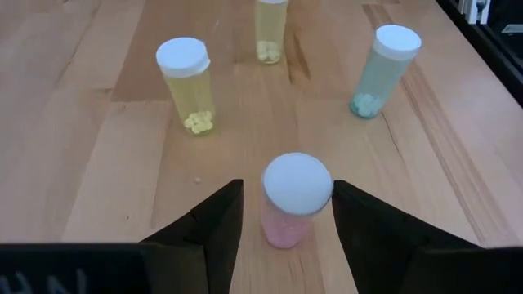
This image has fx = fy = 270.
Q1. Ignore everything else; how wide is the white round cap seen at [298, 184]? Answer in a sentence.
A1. A grasp on the white round cap seen at [298, 184] requires a jaw opening of about 2.6cm.

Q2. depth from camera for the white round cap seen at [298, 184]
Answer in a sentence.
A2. Seen from the camera, the white round cap seen at [298, 184] lies at a depth of 9.9cm.

